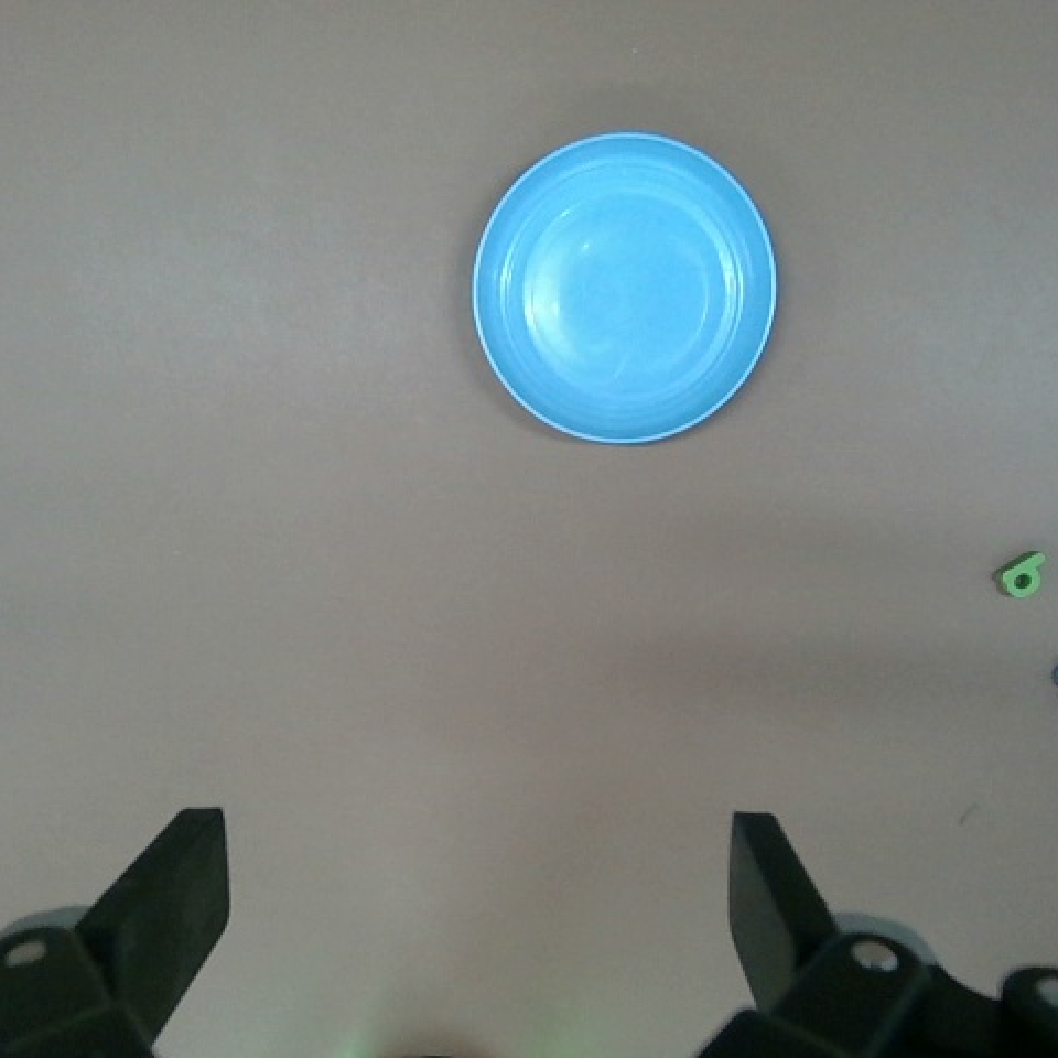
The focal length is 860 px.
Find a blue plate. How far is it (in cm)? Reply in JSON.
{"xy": [624, 263], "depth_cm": 57.9}
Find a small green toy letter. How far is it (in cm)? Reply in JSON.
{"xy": [1017, 578], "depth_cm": 60.3}
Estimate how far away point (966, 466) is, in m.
0.60
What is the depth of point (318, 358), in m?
0.60
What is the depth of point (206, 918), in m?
0.14
